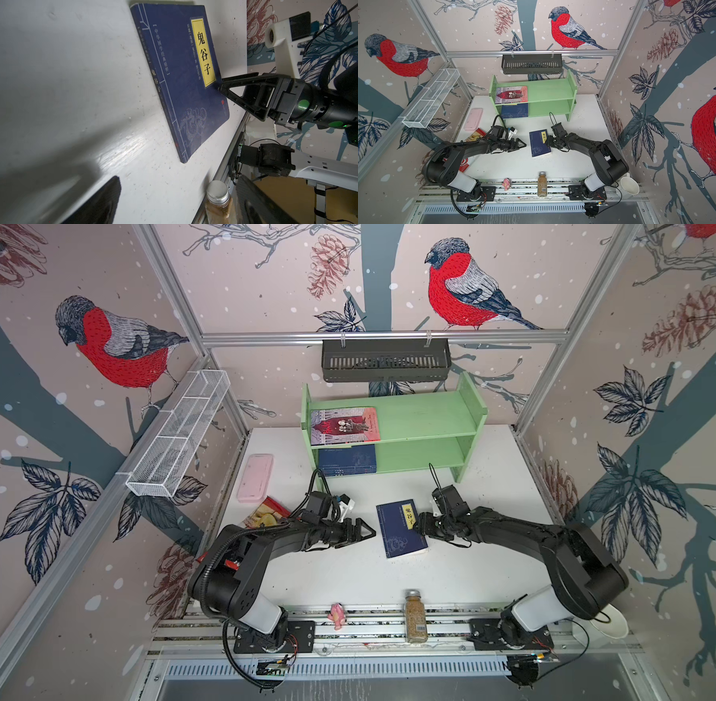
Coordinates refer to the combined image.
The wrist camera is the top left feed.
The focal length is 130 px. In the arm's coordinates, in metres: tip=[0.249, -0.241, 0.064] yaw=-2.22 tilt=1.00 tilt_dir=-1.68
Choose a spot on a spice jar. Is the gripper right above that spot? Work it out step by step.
Spice jar: pixel (217, 198)
Where the gripper would land: (135, 163)
Gap right in the picture ~ 0.157 m
Gap up in the picture ~ -0.108 m
Picture right, in the arm's axes = (cos(yaw), sin(yaw)) = (cos(-2.22), sin(-2.22)) = (-0.605, -0.797)
Picture up, in the arm's axes = (-sin(yaw), cos(yaw)) = (0.797, -0.605)
Move = gap right * picture right + gap up * picture up = 0.157 * (-0.605, -0.797) + (-0.108) * (0.797, -0.605) = (-0.181, -0.060) m
New position = tip + move = (0.249, -0.241) + (-0.181, -0.060) = (0.068, -0.301) m
Distance to move = sqrt((-0.181)**2 + (-0.060)**2) = 0.191 m
Lined up (within 0.02 m)? 0.191 >= 0.02, so no
